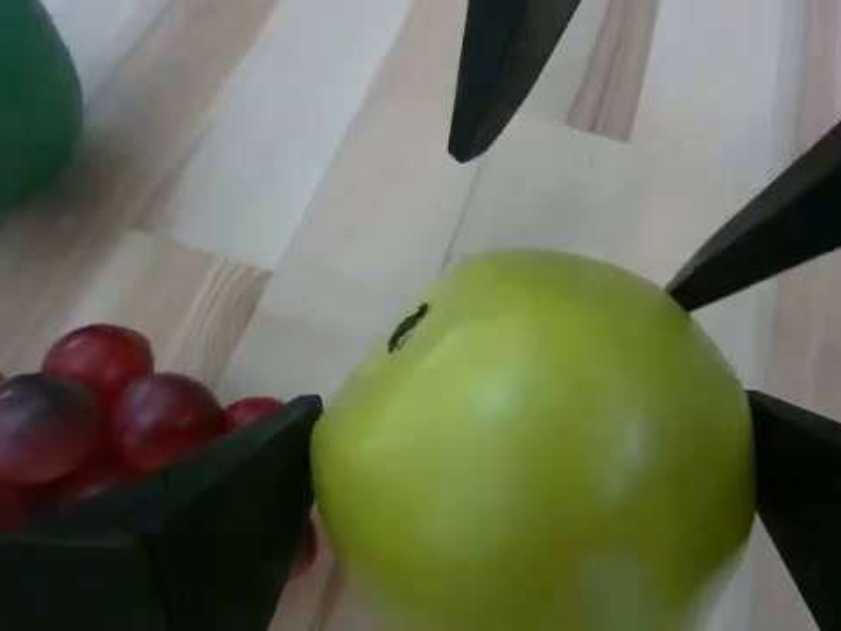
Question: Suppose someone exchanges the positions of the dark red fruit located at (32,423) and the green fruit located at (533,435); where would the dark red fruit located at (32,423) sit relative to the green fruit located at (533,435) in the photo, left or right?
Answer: right

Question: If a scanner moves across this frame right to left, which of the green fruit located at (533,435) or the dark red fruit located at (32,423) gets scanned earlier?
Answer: the green fruit

